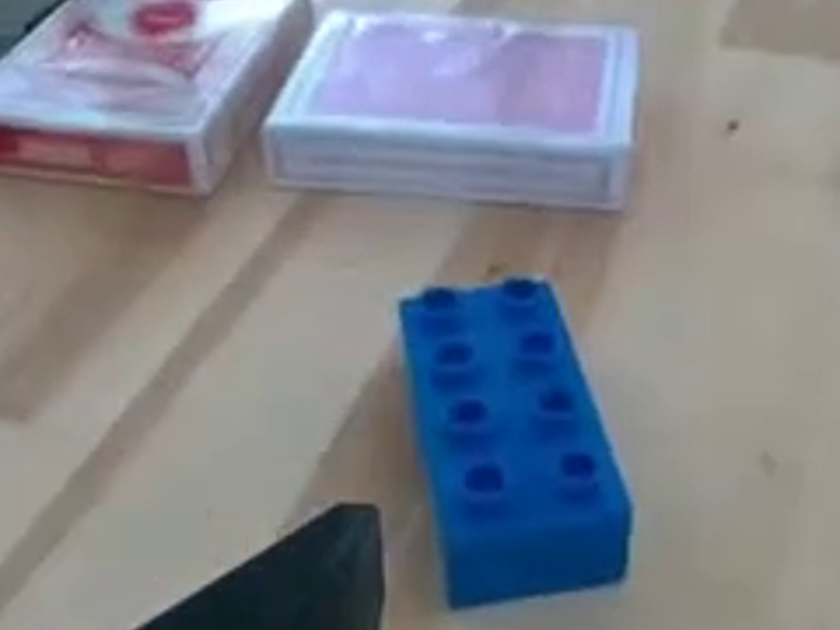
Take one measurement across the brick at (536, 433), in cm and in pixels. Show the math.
Real size ~ 3.2 cm
Edge pixels: (422, 455), (601, 421)
Size in pixels = sqrt((601 - 422)**2 + (455 - 421)**2) = 182 px
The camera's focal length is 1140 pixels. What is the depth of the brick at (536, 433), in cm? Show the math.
Depth = focal length * real size / size in pixels = 1140 * 3.2 / 182 = 20.0 cm
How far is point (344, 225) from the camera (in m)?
0.28
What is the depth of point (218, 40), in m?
0.31
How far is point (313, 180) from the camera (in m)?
0.29
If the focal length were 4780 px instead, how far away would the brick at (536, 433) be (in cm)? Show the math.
Depth = focal length * real size / size in pixels = 4780 * 3.2 / 182 = 84.0 cm
